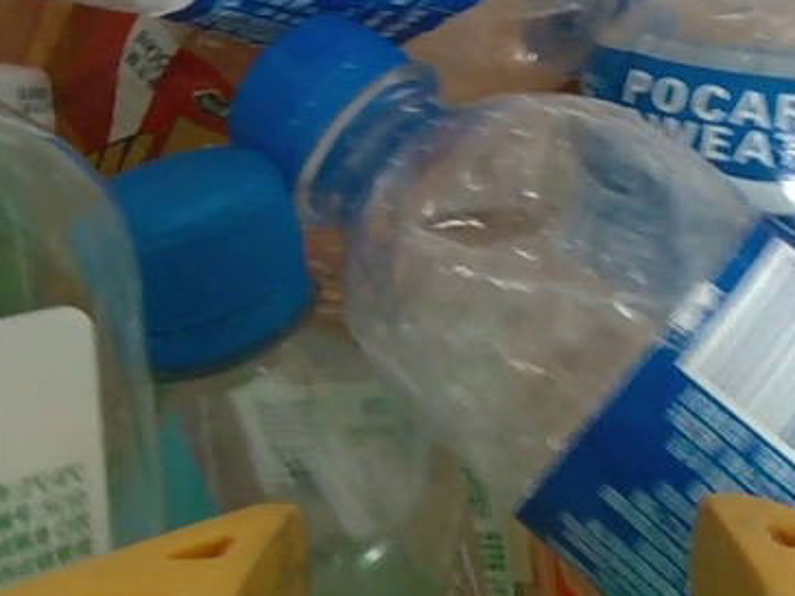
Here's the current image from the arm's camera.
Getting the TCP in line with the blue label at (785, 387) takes 32 millimeters to the right and 13 millimeters up.
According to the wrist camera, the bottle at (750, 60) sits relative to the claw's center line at 35 millimeters up.
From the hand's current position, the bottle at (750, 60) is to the right.
